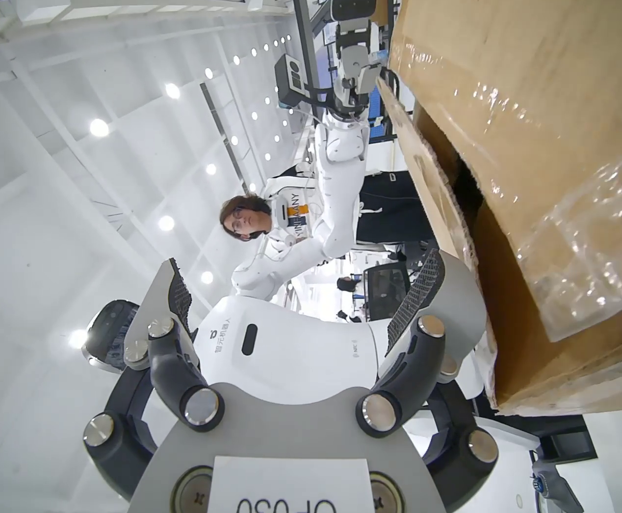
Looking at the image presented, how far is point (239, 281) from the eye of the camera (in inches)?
26.67

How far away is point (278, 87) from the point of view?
0.344 metres

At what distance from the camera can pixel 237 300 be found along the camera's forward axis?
1.898ft

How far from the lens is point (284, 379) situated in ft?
1.506

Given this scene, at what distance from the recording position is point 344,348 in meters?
0.485

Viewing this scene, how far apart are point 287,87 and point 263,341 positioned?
1.544 feet

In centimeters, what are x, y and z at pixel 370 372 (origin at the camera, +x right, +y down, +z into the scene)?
(10.7, 21.6, 44.3)

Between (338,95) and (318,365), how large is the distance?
48.4 centimetres

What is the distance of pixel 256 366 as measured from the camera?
472 mm

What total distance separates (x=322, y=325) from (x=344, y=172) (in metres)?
0.357

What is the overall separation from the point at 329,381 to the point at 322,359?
44mm

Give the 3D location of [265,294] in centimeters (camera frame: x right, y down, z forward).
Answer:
(-14.3, 11.0, 68.4)

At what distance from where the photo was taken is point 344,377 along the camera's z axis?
447 millimetres

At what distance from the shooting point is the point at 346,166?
523 millimetres

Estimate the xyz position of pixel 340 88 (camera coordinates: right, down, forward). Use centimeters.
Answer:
(4.3, -25.5, 33.7)

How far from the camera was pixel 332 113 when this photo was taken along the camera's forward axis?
396 mm
